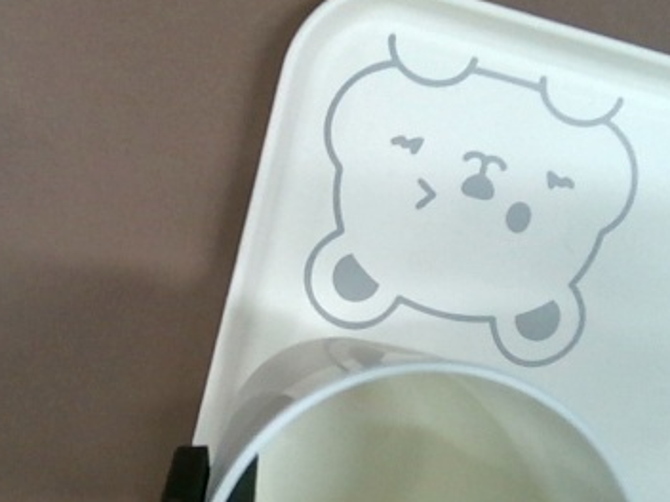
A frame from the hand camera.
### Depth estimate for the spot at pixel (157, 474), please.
0.229 meters

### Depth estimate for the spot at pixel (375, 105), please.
0.225 meters

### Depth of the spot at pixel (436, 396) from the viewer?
0.214 meters

